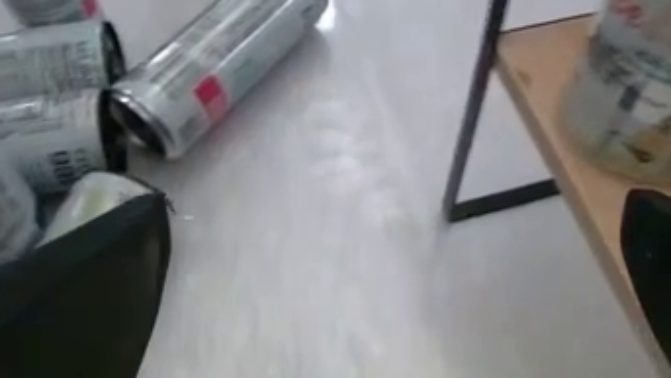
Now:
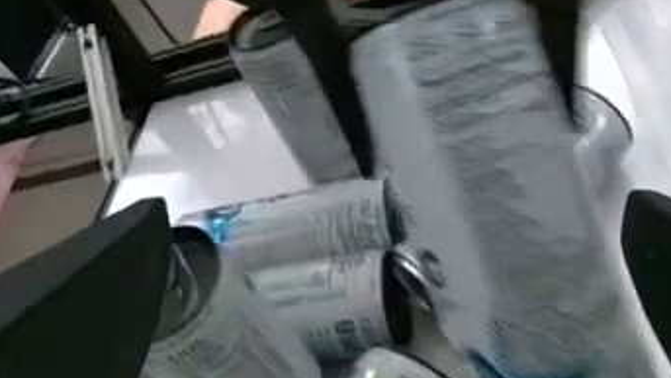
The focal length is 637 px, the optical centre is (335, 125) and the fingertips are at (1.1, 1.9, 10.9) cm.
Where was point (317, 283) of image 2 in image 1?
[30, 117]
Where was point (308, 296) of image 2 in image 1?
[19, 130]
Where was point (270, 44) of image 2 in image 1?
out of view
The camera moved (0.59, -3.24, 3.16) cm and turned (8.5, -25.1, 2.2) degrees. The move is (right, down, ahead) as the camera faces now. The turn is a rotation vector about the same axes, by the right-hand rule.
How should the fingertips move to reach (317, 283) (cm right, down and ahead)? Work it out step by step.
Same point in image 1: (30, 117)
Lens distortion: small
Corrected for the turn = (30, 117) rotated by (-8.5, 25.1, -2.2) degrees = (330, 215)
Parallax in y = 215 - 283 = -68 px
Pixels from centre = 215 - 125 = 90 px
Depth = (focal length * move down - pixels from centre * move ahead) / parallax = (637 * (-3.24) - 90 * 3.16) / (-68) = (-2063.88 - 284.4) / (-68) = -2348.28 / (-68) = 34.5 cm
Right of the camera = (x - centre x) * depth / focal length = (317 - 335) * 34.5 / 637 = -1.0 cm
Down from the camera = (y - centre y) * depth / focal length = (283 - 125) * 34.5 / 637 = 8.6 cm
From the fingertips = (right, down, depth) - fingertips = (-1.0, 8.6, 34.5) - (1.1, 1.9, 10.9) = (-2.1, 6.7, 23.6) cm
Between the fingers? no
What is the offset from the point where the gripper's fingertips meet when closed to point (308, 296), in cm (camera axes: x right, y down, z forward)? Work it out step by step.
Same point in image 1: (19, 130)
Lens distortion: small
Corrected for the turn = (19, 130) rotated by (-8.5, 25.1, -2.2) degrees = (321, 227)
Parallax in y = 227 - 296 = -69 px
Pixels from centre = 227 - 125 = 102 px
Depth = (focal length * move down - pixels from centre * move ahead) / parallax = (637 * (-3.24) - 102 * 3.16) / (-69) = (-2063.88 - 322.32) / (-69) = -2386.2 / (-69) = 34.6 cm
Right of the camera = (x - centre x) * depth / focal length = (308 - 335) * 34.6 / 637 = -1.5 cm
Down from the camera = (y - centre y) * depth / focal length = (296 - 125) * 34.6 / 637 = 9.3 cm
From the fingertips = (right, down, depth) - fingertips = (-1.5, 9.3, 34.6) - (1.1, 1.9, 10.9) = (-2.6, 7.4, 23.7) cm
Between the fingers? no
